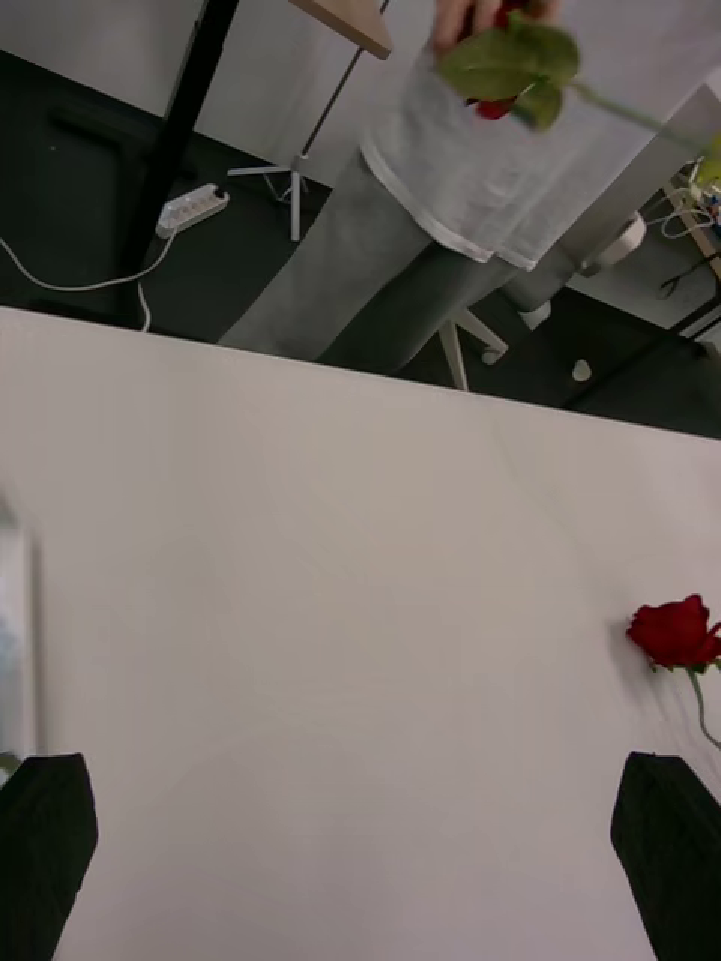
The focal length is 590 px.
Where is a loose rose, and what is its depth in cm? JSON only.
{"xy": [678, 634], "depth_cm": 56.5}
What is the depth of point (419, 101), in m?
0.749
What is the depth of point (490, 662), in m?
0.491
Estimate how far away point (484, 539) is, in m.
0.564
